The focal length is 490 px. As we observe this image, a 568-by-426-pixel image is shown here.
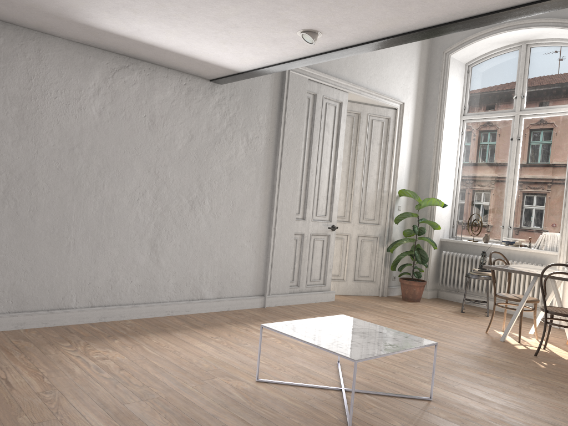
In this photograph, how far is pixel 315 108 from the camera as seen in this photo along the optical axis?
6.22 metres

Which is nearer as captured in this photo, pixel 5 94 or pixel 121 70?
pixel 5 94

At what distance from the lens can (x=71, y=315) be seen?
14.3 ft

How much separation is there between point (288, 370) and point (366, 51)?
8.14 ft

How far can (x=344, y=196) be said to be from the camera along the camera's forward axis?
7.15 m

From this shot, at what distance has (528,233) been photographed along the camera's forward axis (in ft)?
23.0

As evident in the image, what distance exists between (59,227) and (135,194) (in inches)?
29.3

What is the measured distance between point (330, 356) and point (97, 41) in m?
3.29

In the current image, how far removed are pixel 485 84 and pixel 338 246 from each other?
3.43 meters

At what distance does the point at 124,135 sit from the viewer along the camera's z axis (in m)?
4.58

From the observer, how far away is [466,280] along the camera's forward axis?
7.32 metres

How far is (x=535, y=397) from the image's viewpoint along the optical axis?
3.55 m

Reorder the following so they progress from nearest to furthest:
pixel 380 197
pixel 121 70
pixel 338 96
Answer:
pixel 121 70
pixel 338 96
pixel 380 197

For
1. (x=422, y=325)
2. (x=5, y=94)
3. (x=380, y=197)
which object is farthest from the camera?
(x=380, y=197)

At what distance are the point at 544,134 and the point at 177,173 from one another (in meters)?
5.18

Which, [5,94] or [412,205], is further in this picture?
[412,205]

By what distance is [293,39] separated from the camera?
368 cm

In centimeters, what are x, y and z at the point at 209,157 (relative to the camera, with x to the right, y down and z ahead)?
(-79, -64, 522)

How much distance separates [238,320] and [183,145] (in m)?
1.88

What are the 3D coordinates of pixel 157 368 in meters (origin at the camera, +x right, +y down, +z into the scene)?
(-0.89, 1.06, 3.45)

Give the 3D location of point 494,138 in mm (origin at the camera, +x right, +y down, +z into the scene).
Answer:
(3188, -1186, 7448)

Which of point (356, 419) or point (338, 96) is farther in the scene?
point (338, 96)

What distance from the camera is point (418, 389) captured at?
3508 mm
